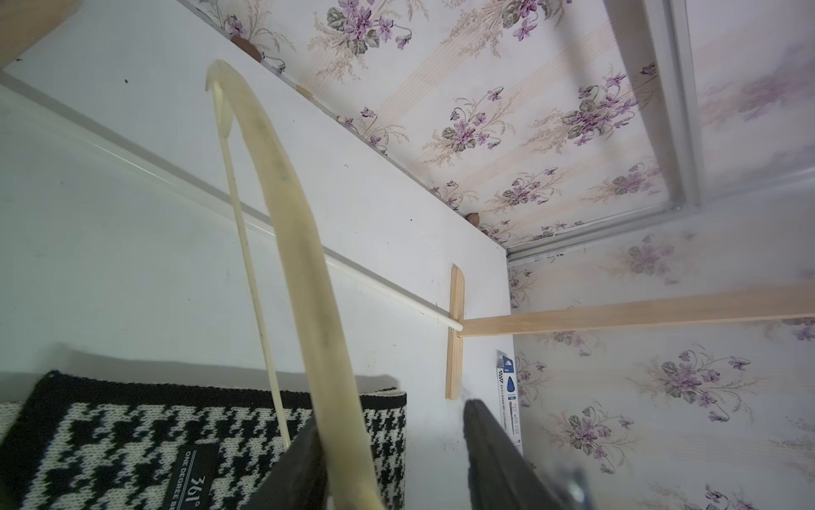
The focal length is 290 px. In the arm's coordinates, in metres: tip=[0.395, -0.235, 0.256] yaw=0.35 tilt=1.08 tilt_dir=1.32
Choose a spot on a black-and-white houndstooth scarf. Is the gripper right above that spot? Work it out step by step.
Black-and-white houndstooth scarf: pixel (89, 449)
Going straight down, the gripper lands at: (201, 380)
Offset right in the image ≈ -0.061 m
Offset up in the image ≈ -0.036 m
Image right, in the arm's axes = (cos(yaw), sin(yaw)) = (cos(0.35), sin(0.35)) = (0.939, 0.343)
Image up, in the arm's axes = (-sin(yaw), cos(yaw)) = (-0.343, 0.939)
Move = offset right × image right + offset up × image up = -0.061 × (0.939, 0.343) + (-0.036) × (-0.343, 0.939) = (-0.045, -0.055) m
Target = tip + move = (0.395, -0.235) + (-0.045, -0.055) = (0.350, -0.290) m
Length of the move = √((-0.045)² + (-0.055)²) = 0.071 m
Lined up (within 0.02 m)? 0.071 ≥ 0.02, so no
